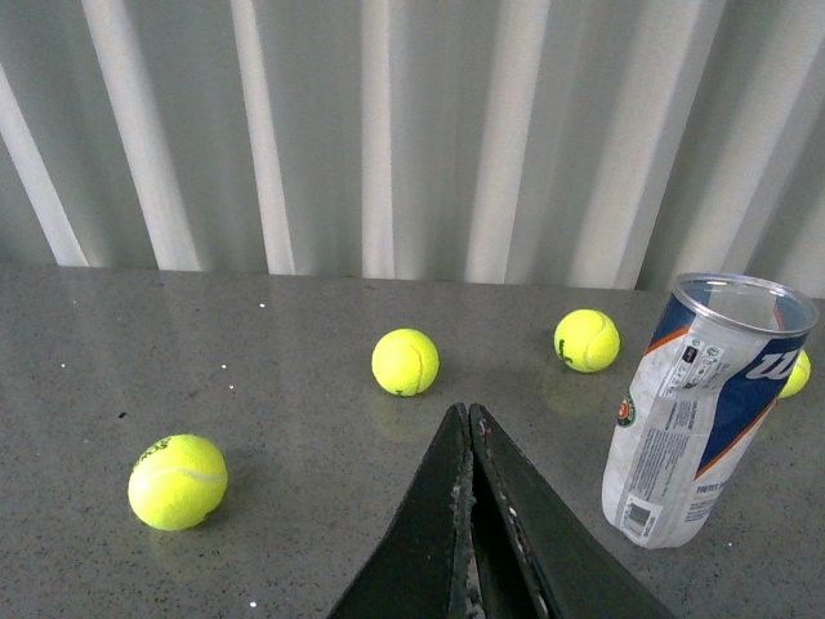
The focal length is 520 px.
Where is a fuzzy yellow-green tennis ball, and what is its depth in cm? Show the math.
Position in the image: (178, 477)
Edge pixels: (146, 450), (208, 512)
Span in pixels = sqrt((208 - 146)**2 + (512 - 450)**2) = 88 px
Physical span ~ 6.3 cm
Distance = focal length * physical span / span in pixels = 520 * 6.3 / 88 = 37.2 cm
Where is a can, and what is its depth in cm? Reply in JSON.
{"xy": [717, 361], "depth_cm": 29.4}
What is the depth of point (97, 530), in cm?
37.7
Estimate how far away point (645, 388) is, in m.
0.33
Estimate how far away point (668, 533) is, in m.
0.37
